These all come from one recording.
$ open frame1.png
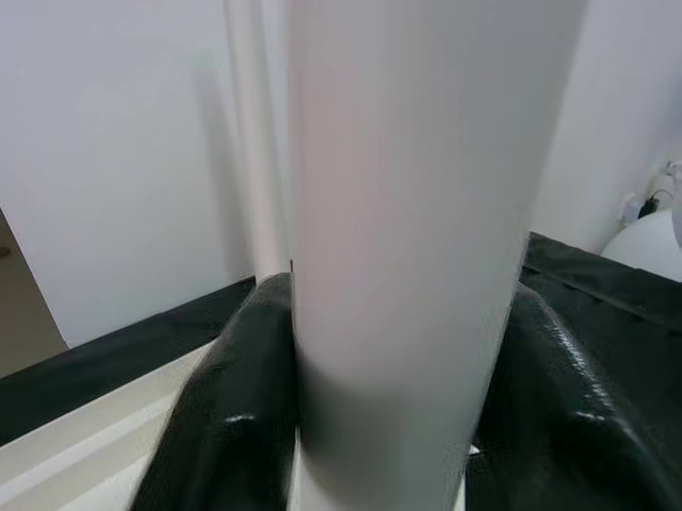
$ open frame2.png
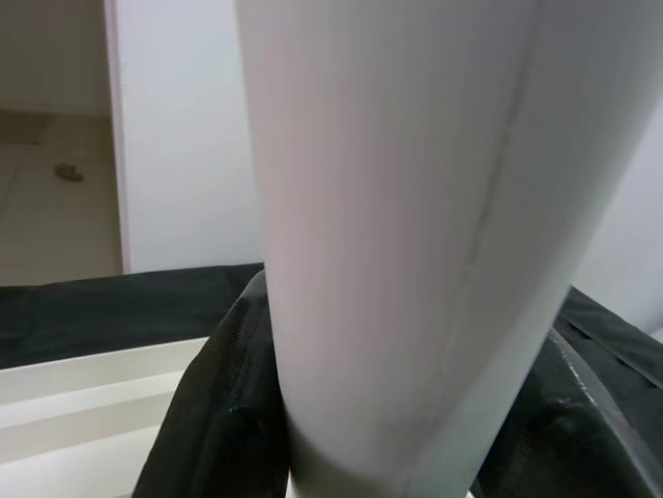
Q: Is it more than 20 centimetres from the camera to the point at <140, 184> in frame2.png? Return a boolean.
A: true
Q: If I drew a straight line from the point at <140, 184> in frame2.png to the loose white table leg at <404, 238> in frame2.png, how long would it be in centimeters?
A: 44.2 centimetres
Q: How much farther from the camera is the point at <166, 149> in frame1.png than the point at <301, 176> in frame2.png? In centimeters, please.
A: 37.5 centimetres
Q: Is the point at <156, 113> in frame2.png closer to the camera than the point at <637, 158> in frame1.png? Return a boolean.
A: true
